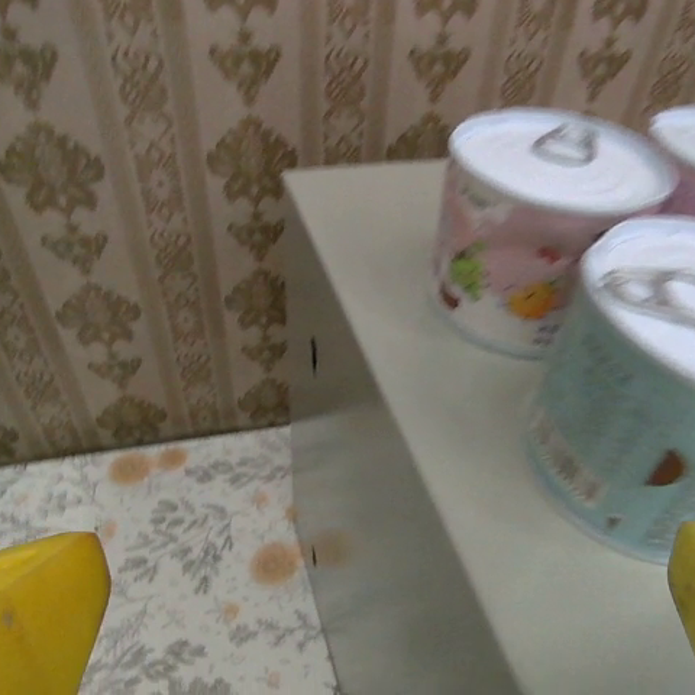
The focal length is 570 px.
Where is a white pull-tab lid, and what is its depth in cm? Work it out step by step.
Position in the image: (548, 158)
Edge pixels: (452, 137), (674, 184)
Apparent span = √((674 - 452)² + (184 - 137)²) = 227 px
Real span ≈ 7.5 cm
Distance from the camera = focal length × real span / apparent span = 570 × 7.5 / 227 = 18.8 cm
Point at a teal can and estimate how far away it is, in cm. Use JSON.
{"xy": [682, 406], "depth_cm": 12.4}
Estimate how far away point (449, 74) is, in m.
0.427
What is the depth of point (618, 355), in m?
0.132
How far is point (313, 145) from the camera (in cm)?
43.8
